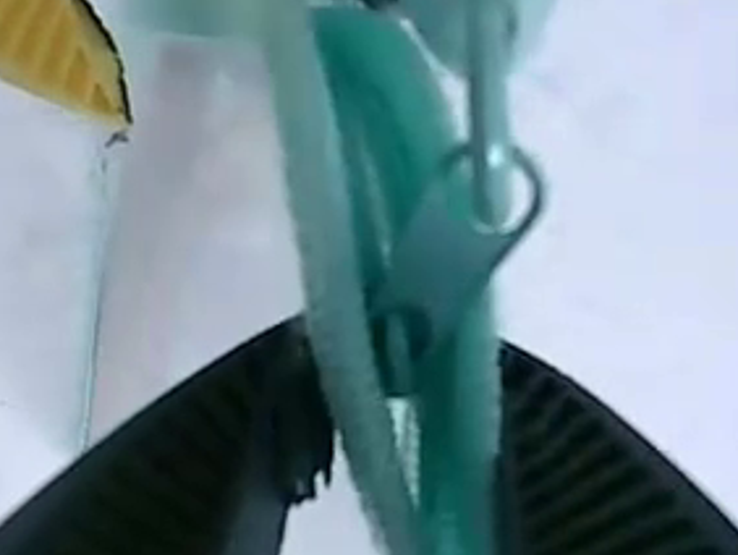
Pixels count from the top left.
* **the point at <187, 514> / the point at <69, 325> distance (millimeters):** 208
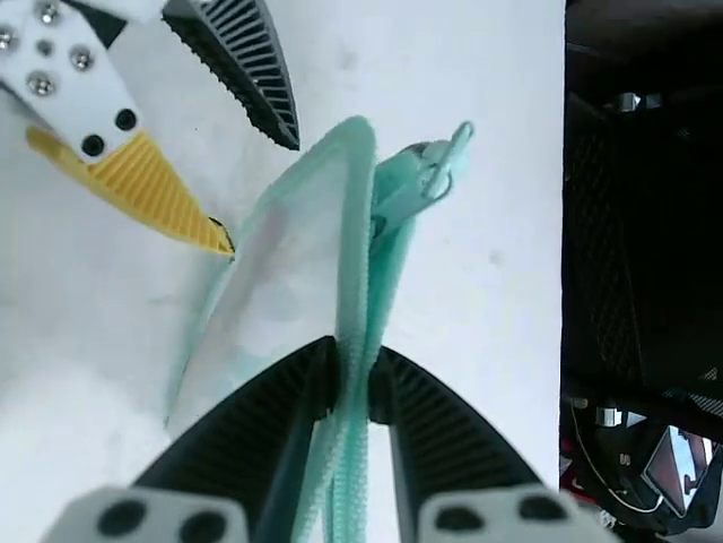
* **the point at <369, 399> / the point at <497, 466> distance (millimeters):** 44
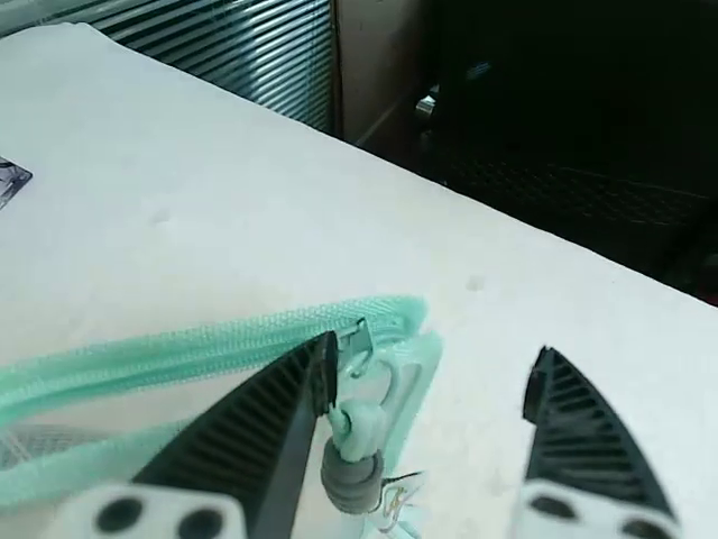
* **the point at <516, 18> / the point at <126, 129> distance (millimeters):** 447
